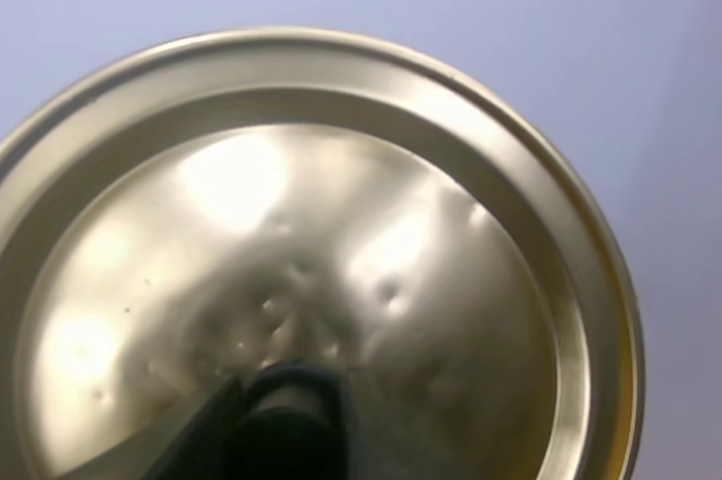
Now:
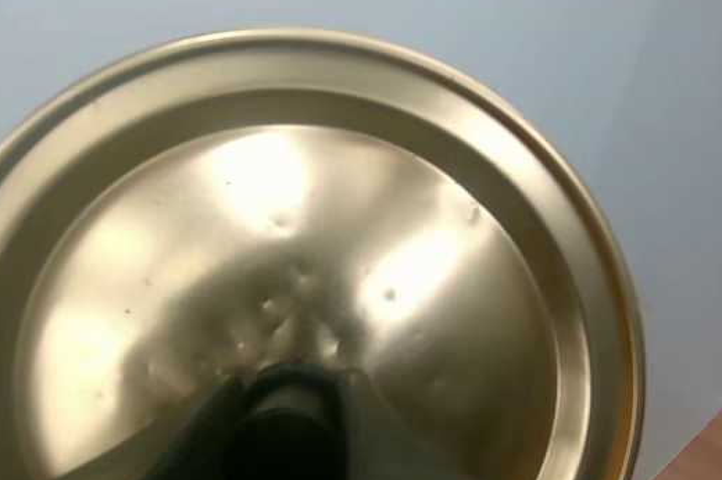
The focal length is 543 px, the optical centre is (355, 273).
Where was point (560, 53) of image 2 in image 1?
out of view
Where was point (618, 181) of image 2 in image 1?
[691, 76]
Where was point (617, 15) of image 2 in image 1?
out of view
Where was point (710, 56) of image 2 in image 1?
out of view
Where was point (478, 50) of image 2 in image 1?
out of view
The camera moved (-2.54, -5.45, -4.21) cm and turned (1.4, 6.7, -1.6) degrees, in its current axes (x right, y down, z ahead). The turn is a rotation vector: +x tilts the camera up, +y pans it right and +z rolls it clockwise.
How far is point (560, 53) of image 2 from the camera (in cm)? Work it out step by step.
Match in image 1: out of view, so can't triangulate
Depth by eye ≈ 44.8 cm
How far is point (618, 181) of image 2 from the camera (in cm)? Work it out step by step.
Match in image 1: (691, 76)
Lens distortion: small
Without the rotation = (691, 76) rotated by (-1.4, -6.7, 1.6) degrees = (611, 110)
Disparity in y = 110 − 181 = -71 px
Pixels from centre = 110 − 273 = -163 px
Depth = (focal length × move down − pixels from centre × move ahead) / disparity = (543 × (-5.45) − (-163) × (-4.21)) / (-71) = (-2959.35 − 686.23) / (-71) = -3645.58 / (-71) = 51.3 cm
